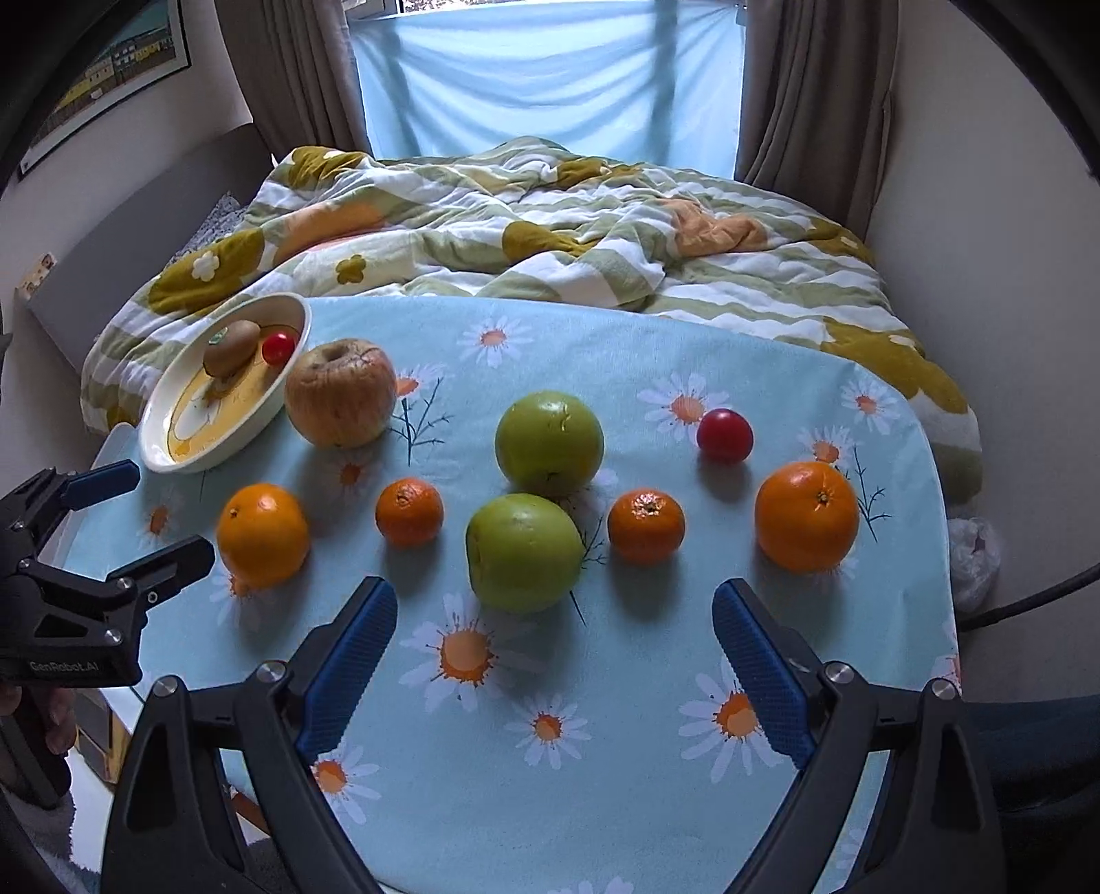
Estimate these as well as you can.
**If the small red tomato at (723, 436) gets towed away from the middle of the image, which side goes last, right or left?**
Left.

**Answer true or false: the small red tomato at (723, 436) is to the right of the green fruit at (524, 551).**
True.

**To get the bowl at (196, 420) out of the picture by the longest sideways route, do I slide it left or right?**
Right.

**Scanning the photo from its left edge to its right, does the centre come after or before the bowl at (196, 420)?**
After.

